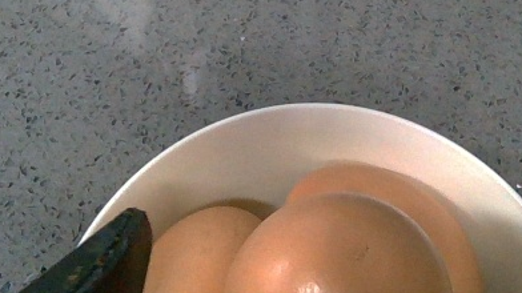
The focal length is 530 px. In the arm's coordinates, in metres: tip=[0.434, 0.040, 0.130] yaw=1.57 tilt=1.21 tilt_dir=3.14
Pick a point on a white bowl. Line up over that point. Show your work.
White bowl: at (281, 128)
Where the gripper would land: (348, 224)
Gap right in the image ≈ -0.014 m
Gap up in the image ≈ 0.039 m
Image right, in the arm's axes = (cos(yaw), sin(yaw)) = (cos(1.57), sin(1.57)) = (0.001, 1.000)
Image up, in the arm's axes = (-sin(yaw), cos(yaw)) = (-1.000, 0.001)
Move = gap right * image right + gap up * image up = -0.014 * (0.001, 1.000) + 0.039 * (-1.000, 0.001) = (-0.039, -0.014) m
New position = tip + move = (0.434, 0.040) + (-0.039, -0.014) = (0.395, 0.026) m
Distance to move = sqrt((-0.039)^2 + (-0.014)^2) = 0.041 m
Already lined up (within 0.02 m)? 0.041 >= 0.02, so no
